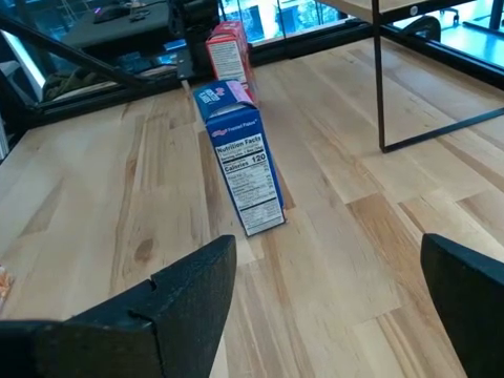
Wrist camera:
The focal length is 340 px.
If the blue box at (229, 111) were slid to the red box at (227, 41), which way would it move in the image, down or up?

up

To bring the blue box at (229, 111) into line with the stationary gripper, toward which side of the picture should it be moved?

right

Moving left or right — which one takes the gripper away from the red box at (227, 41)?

right

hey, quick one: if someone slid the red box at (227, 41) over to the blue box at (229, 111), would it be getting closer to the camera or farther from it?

closer

